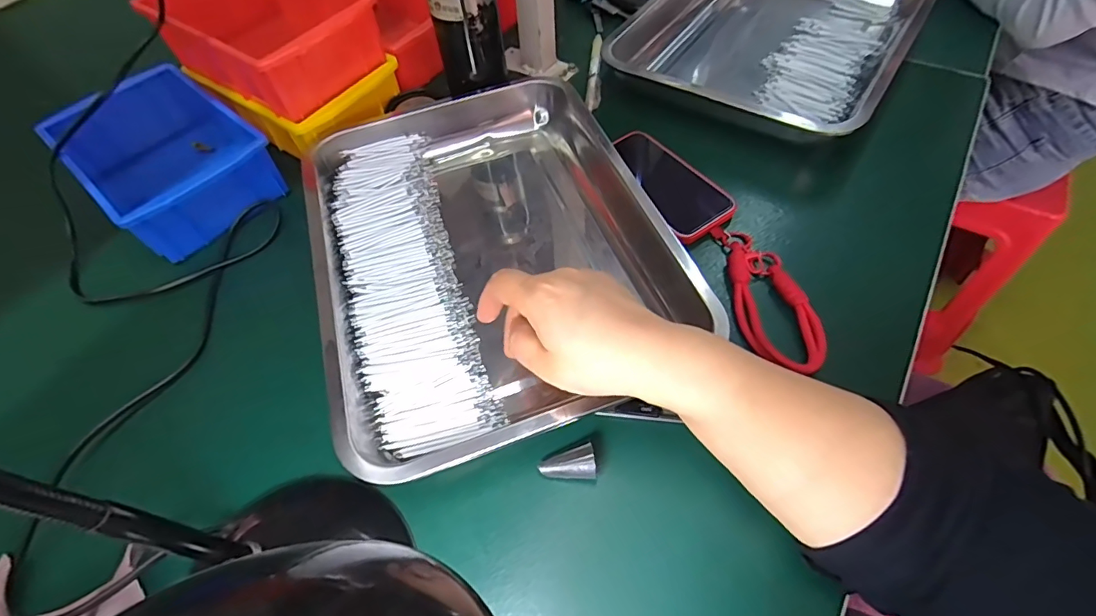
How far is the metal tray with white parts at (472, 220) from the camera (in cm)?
41.6
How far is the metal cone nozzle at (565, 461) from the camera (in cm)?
31.3
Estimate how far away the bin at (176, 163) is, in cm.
47.6
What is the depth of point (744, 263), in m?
0.401
